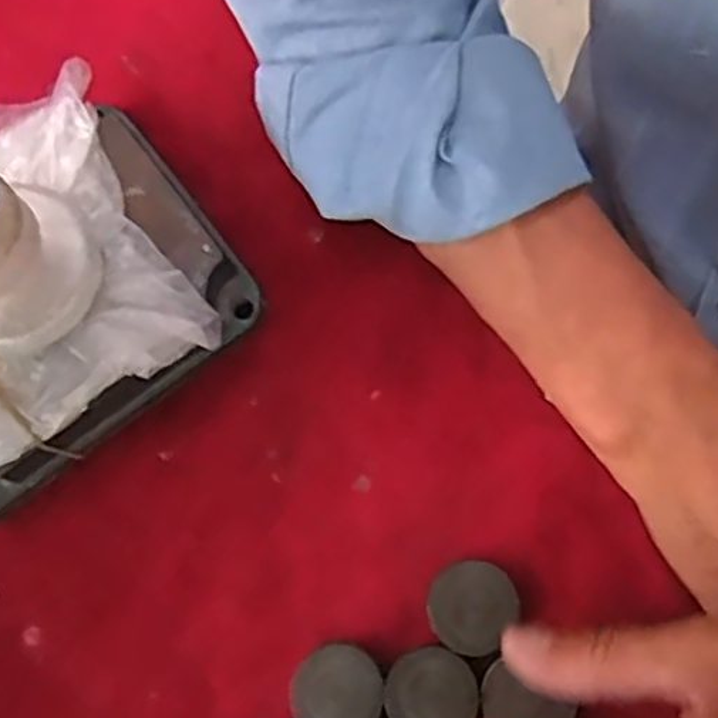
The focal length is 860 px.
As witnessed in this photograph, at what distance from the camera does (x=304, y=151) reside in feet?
1.038

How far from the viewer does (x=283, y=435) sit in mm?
343

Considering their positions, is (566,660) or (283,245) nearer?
(566,660)

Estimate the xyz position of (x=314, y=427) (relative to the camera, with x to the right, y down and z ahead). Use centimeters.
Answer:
(-1.7, 2.7, 34.4)

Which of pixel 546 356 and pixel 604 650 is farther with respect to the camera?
pixel 546 356

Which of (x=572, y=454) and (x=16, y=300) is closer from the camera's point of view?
(x=16, y=300)

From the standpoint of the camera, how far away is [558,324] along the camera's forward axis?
29.9 cm

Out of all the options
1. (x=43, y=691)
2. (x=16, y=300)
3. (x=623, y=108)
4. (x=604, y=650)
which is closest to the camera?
(x=604, y=650)

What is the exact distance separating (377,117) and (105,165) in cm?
10.5

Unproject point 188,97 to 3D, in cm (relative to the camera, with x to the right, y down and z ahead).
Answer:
(-7.3, -11.2, 36.5)

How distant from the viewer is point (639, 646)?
264mm

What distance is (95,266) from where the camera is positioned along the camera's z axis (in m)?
0.307

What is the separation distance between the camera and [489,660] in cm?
31.4

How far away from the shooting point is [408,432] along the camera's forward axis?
0.342 metres

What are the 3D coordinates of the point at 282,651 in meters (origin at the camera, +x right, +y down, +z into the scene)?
(-0.029, 0.109, 0.326)

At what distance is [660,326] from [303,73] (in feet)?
0.498

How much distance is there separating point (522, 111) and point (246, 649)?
0.720 feet

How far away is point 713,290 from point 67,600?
313mm

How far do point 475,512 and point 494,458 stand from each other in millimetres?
22

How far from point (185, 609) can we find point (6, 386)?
0.348 ft

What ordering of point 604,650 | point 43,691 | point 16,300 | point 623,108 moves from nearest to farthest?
point 604,650
point 16,300
point 43,691
point 623,108

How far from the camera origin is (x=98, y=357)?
308mm

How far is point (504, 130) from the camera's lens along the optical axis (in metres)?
0.293
